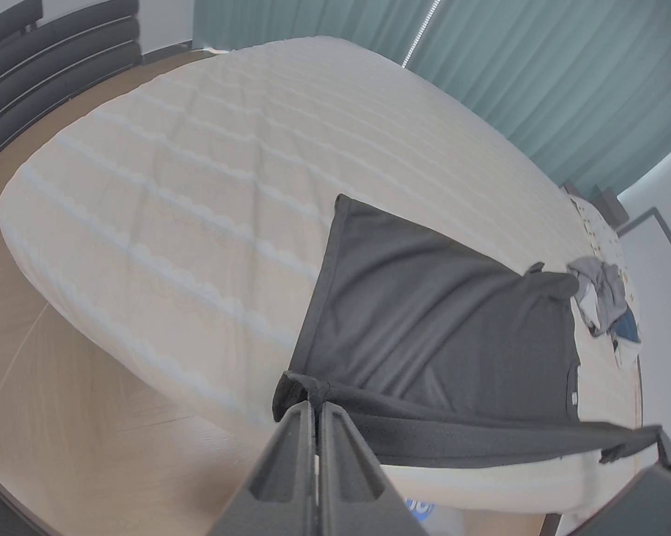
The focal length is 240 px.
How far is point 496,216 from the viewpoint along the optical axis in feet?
1.634

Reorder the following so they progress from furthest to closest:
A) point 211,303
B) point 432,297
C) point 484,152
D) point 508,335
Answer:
point 484,152, point 508,335, point 432,297, point 211,303

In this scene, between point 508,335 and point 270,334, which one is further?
point 508,335

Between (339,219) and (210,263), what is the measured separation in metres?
0.167

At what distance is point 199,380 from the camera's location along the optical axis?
17.7cm

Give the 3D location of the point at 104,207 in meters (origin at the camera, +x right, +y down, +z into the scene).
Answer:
(-0.266, -0.077, 0.205)

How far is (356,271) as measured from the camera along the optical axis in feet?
0.906

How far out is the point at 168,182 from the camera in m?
0.250

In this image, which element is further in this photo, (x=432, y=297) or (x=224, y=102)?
(x=224, y=102)

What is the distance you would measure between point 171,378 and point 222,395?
0.163 feet

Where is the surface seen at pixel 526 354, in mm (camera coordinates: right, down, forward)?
(317, 135, 325)

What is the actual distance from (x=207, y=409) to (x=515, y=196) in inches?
34.02

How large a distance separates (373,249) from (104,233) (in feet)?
1.039

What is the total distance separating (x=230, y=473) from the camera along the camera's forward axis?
44.0cm

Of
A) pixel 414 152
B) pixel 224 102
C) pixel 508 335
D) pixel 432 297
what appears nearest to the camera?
pixel 432 297

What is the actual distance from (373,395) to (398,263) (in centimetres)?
16.4

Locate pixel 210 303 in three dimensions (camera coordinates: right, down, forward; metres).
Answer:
(-0.118, 0.033, 0.208)

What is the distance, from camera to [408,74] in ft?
3.039

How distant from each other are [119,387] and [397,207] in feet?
2.512

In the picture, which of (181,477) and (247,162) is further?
(181,477)

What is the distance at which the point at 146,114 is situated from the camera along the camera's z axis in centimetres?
29.1

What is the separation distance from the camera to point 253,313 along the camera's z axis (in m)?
0.220

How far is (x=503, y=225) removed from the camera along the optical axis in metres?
0.494
